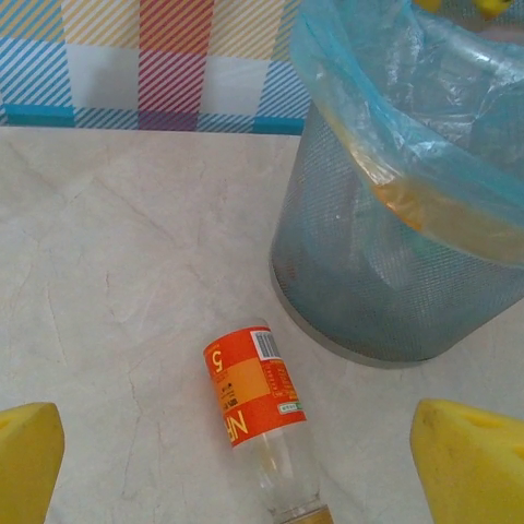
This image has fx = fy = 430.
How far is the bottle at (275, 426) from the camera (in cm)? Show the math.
Physical span ≈ 5.5 cm
Edge pixels: (230, 442), (304, 417)
Span in the image = √((304 - 230)² + (442 - 417)²) = 78 px
Distance from the camera = focal length · physical span / span in the image = 430 · 5.5 / 78 = 30.3 cm
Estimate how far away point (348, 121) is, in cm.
22.4
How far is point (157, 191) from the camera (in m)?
0.49
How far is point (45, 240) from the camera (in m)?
0.42
